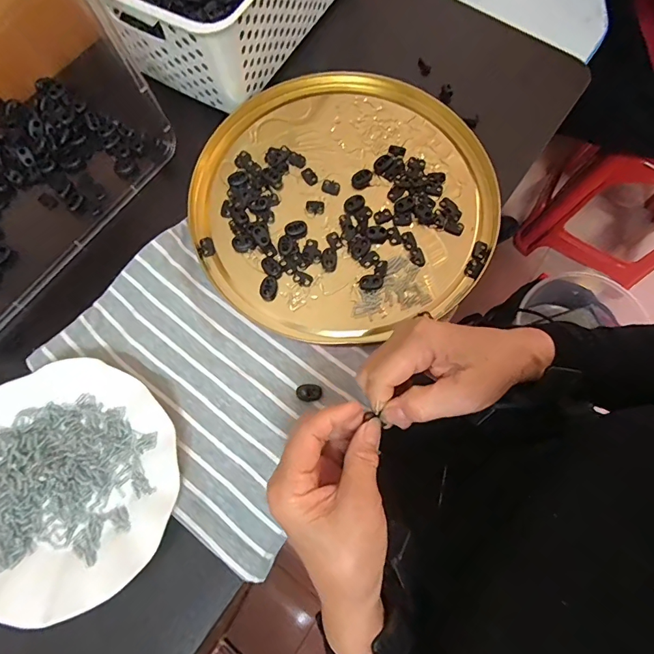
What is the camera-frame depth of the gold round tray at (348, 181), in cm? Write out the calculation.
Opposite edges: (187, 208), (501, 208)
Real size parallel to the image plane ≈ 31.1 cm
Size in the image = 501 − 187 = 314 px
Focal length ≈ 420 px
Depth = focal length × real size / size in the image = 420 × 31.1 / 314 = 41.6 cm
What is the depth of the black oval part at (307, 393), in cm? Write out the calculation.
Opposite edges: (295, 393), (322, 393)
Real size parallel to the image plane ≈ 2.4 cm
Size in the image = 322 − 295 = 27 px
Depth = focal length × real size / size in the image = 420 × 2.4 / 27 = 37.3 cm
